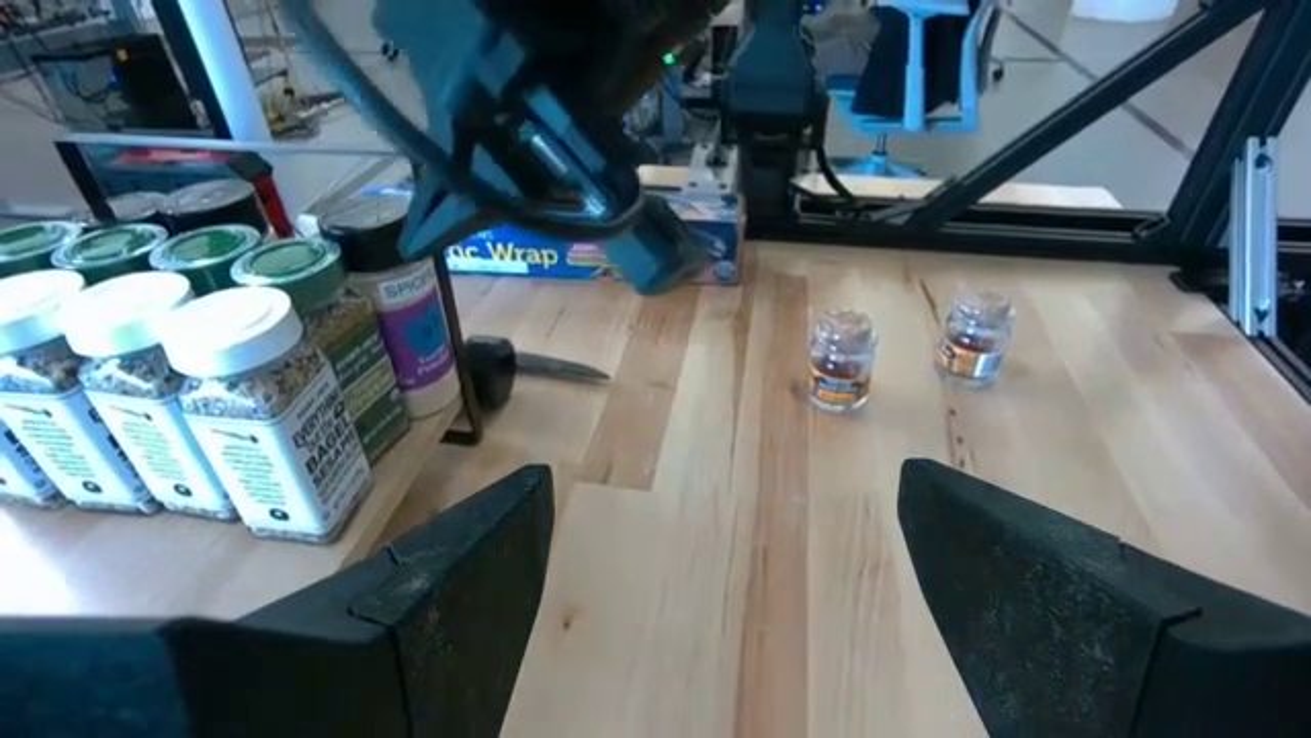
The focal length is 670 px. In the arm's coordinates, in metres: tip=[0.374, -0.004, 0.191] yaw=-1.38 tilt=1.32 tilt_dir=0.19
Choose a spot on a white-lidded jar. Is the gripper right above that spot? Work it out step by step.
White-lidded jar: pixel (48, 413)
Going straight down, the gripper lands: below the picture
Gap right in the picture ≈ -0.270 m
Gap up in the picture ≈ 0.142 m
Picture right, in the arm's axes = (cos(yaw), sin(yaw)) = (cos(-1.38), sin(-1.38)) = (0.190, -0.982)
Picture up, in the arm's axes = (-sin(yaw), cos(yaw)) = (0.982, 0.190)
Move = gap right × picture right + gap up × picture up = -0.270 × (0.190, -0.982) + 0.142 × (0.982, 0.190) = (0.088, 0.292) m
Target = tip + move = (0.374, -0.004) + (0.088, 0.292) = (0.462, 0.288) m
Distance to move = √(0.088² + 0.292²) = 0.305 m
Lined up (within 0.02 m)? 0.305 ≥ 0.02, so no
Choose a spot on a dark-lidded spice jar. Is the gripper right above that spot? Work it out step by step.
Dark-lidded spice jar: pixel (293, 265)
Going straight down, the gripper lands: below the picture
Gap right in the picture ≈ -0.165 m
Gap up in the picture ≈ 0.175 m
Picture right, in the arm's axes = (cos(yaw), sin(yaw)) = (cos(-1.38), sin(-1.38)) = (0.190, -0.982)
Picture up, in the arm's axes = (-sin(yaw), cos(yaw)) = (0.982, 0.190)
Move = gap right × picture right + gap up × picture up = -0.165 × (0.190, -0.982) + 0.175 × (0.982, 0.190) = (0.140, 0.195) m
Target = tip + move = (0.374, -0.004) + (0.140, 0.195) = (0.514, 0.191) m
Distance to move = √(0.140² + 0.195²) = 0.240 m
Lined up (within 0.02 m)? 0.240 ≥ 0.02, so no
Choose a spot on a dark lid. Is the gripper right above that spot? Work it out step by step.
Dark lid: pixel (207, 195)
Going straight down, the gripper lands: below the picture
Gap right in the picture ≈ -0.239 m
Gap up in the picture ≈ 0.248 m
Picture right, in the arm's axes = (cos(yaw), sin(yaw)) = (cos(-1.38), sin(-1.38)) = (0.190, -0.982)
Picture up, in the arm's axes = (-sin(yaw), cos(yaw)) = (0.982, 0.190)
Move = gap right × picture right + gap up × picture up = -0.239 × (0.190, -0.982) + 0.248 × (0.982, 0.190) = (0.198, 0.282) m
Target = tip + move = (0.374, -0.004) + (0.198, 0.282) = (0.572, 0.278) m
Distance to move = √(0.198² + 0.282²) = 0.345 m
Lined up (within 0.02 m)? 0.345 ≥ 0.02, so no
